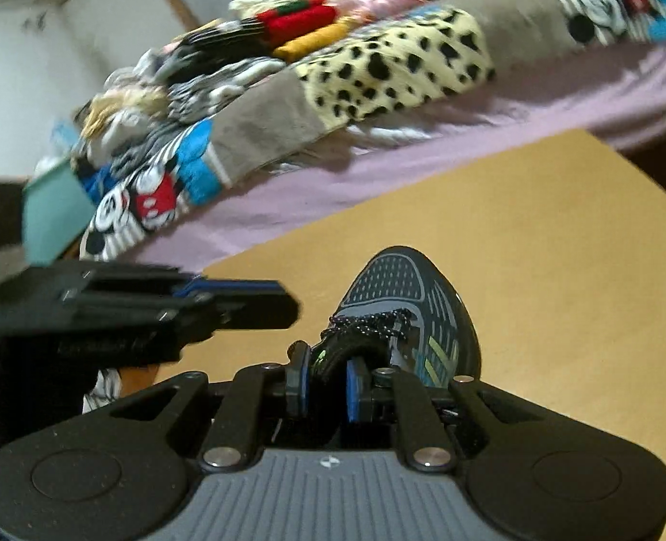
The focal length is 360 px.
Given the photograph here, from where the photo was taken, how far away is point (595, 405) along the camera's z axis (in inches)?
6.79

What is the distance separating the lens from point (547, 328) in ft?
0.766

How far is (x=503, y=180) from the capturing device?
39.0 centimetres

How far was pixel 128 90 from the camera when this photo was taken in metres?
0.597

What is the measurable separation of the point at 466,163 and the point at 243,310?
0.456 metres

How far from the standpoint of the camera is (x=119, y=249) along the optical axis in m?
0.616

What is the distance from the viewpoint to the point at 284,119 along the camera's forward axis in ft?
1.666

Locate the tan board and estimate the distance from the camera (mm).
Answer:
[572,281], 249 mm

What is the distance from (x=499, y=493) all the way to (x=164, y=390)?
0.077m

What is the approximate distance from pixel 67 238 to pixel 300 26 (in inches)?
42.78

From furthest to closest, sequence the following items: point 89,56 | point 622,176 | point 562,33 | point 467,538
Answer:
point 89,56 > point 562,33 > point 622,176 > point 467,538

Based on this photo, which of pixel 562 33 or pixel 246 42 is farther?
pixel 246 42

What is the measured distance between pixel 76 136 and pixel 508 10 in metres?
2.149

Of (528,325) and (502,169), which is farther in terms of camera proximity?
(502,169)

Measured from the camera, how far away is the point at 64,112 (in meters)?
1.583

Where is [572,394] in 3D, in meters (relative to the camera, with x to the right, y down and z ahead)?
(0.159, 0.082, 0.187)

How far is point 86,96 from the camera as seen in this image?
1.782 metres

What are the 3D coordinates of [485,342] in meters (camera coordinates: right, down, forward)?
(0.117, 0.056, 0.253)
